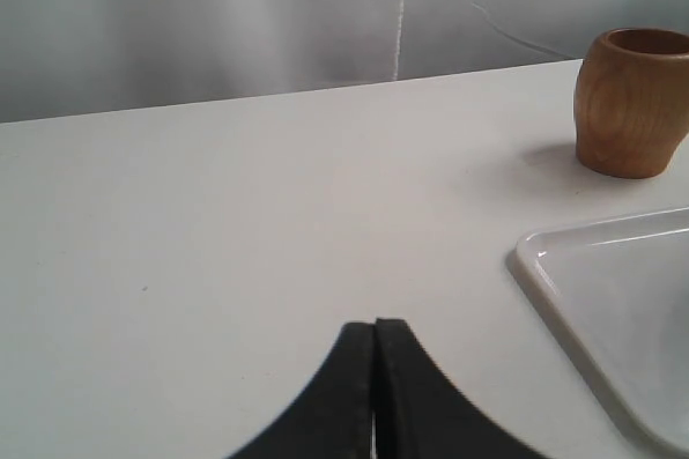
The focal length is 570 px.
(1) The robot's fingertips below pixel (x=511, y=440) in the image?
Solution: No.
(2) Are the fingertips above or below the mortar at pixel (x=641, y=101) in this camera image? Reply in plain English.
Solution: The fingertips appear below the mortar at pixel (x=641, y=101) in the camera image.
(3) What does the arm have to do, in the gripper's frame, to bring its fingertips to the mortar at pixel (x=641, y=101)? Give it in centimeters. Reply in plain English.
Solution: Using the gripper's own axes, the move from the fingertips to the mortar at pixel (x=641, y=101) is 19.2 cm right, 1.7 cm up and 31.4 cm forward.
